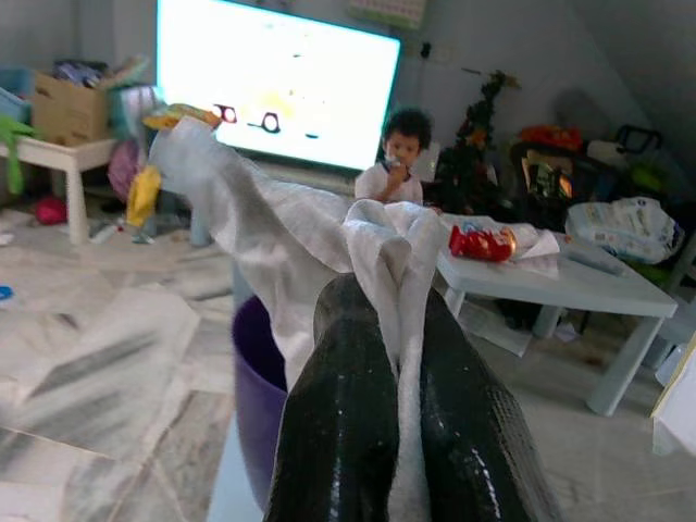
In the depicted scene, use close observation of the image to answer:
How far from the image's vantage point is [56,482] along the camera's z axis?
0.933 m

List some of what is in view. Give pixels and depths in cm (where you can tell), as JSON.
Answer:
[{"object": "large glowing television screen", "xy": [274, 89]}, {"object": "tissue", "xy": [272, 235], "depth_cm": 12.2}]

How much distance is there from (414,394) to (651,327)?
5.086 feet

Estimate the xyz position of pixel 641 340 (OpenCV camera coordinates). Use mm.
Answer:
(889, 254, 1343)

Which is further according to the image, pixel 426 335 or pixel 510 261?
pixel 510 261

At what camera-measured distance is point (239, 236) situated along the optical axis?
0.126 meters

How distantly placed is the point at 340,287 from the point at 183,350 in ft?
4.628

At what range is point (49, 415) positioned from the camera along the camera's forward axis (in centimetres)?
106.7

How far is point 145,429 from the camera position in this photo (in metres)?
1.084

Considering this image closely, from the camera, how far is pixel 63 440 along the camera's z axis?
1016 mm

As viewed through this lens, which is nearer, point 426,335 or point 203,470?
point 426,335

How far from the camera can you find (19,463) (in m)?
0.954

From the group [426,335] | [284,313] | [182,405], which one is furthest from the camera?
[182,405]

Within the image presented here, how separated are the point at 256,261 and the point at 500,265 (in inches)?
47.81

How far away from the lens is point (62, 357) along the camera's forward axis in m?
1.242

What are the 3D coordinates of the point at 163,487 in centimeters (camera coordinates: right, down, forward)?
(-40.8, 50.2, 96.0)

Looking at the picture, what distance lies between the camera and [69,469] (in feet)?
3.155

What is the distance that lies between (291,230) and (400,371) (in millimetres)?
62
